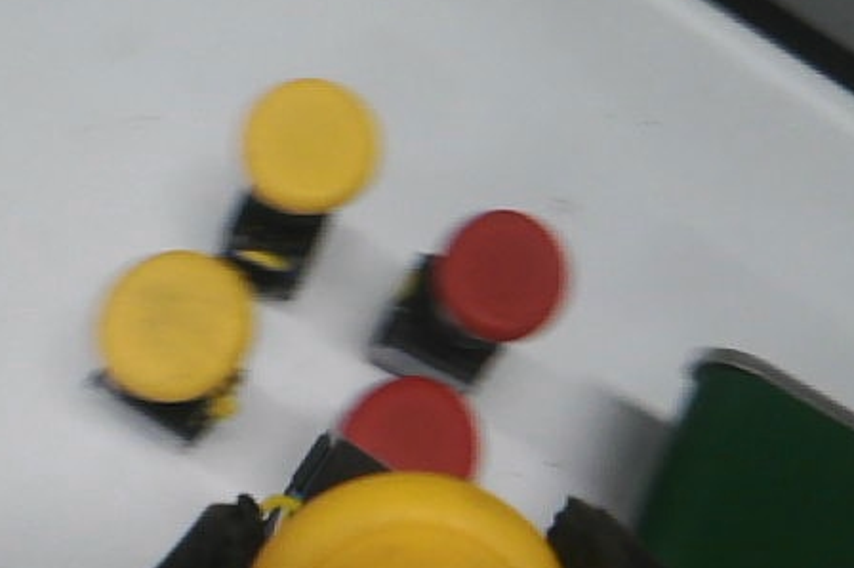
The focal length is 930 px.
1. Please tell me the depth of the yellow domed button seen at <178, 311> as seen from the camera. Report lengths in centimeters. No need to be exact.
about 23 centimetres
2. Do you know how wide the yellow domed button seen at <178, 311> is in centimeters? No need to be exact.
about 4 centimetres
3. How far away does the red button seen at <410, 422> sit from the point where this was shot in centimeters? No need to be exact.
about 24 centimetres
